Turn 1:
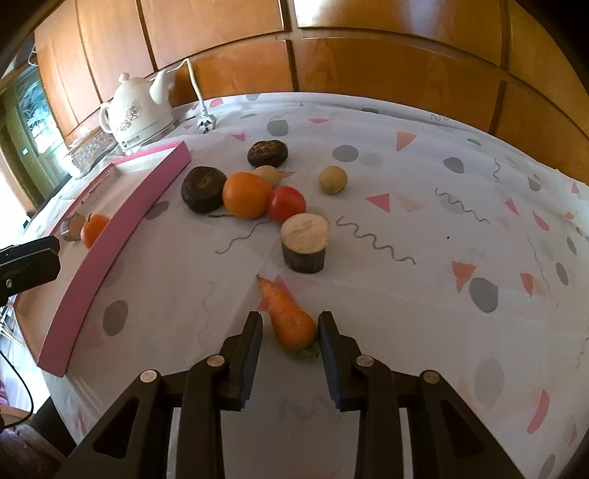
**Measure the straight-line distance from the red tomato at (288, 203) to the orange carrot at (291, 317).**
85 mm

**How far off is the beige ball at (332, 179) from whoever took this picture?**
185 mm

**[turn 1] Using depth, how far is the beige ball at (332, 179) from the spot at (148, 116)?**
423 mm

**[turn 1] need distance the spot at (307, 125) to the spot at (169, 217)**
196 mm

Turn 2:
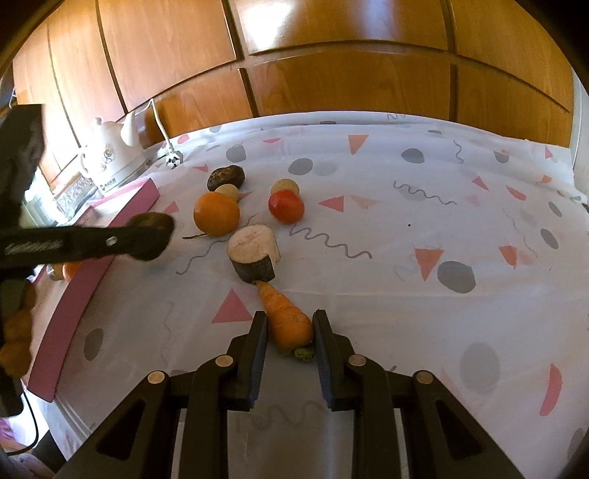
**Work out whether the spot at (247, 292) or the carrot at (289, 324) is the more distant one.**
the spot at (247, 292)

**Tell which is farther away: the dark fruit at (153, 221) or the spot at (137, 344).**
the dark fruit at (153, 221)

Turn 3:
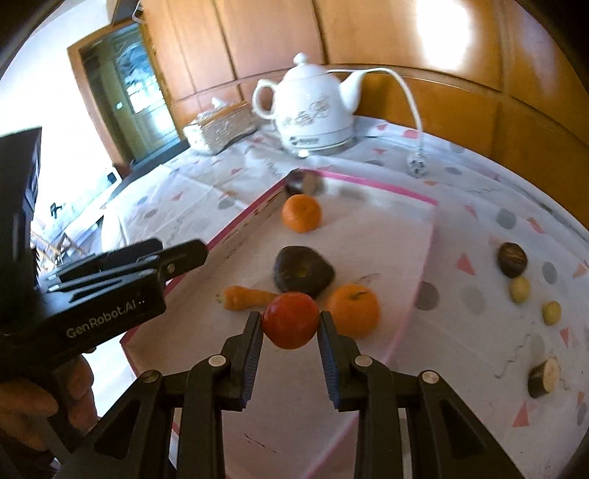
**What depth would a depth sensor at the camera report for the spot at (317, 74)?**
291 mm

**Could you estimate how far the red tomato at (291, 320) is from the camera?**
104 mm

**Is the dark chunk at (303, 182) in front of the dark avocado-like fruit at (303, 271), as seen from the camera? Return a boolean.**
false

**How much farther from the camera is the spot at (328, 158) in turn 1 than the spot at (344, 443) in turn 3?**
122 mm

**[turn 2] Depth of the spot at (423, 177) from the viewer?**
201 mm

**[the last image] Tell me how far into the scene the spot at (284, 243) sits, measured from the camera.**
237 mm

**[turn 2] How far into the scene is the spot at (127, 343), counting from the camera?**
123 mm

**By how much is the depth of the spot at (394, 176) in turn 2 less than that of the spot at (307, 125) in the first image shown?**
41 mm

